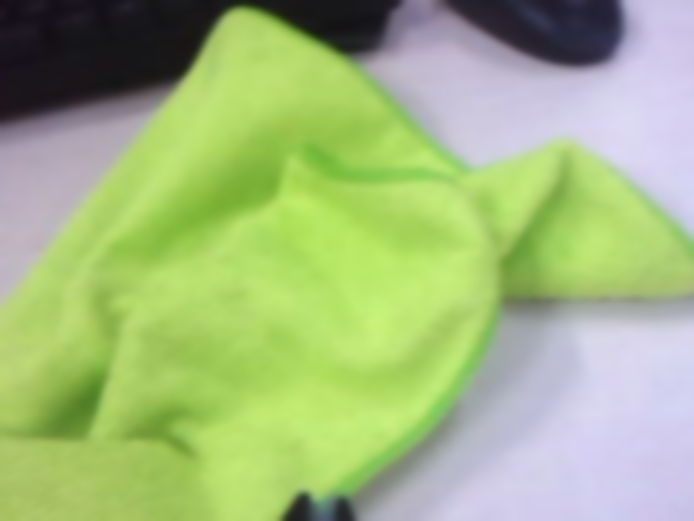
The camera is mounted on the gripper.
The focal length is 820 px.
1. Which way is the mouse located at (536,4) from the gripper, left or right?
right
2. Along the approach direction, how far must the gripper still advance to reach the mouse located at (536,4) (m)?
0.317
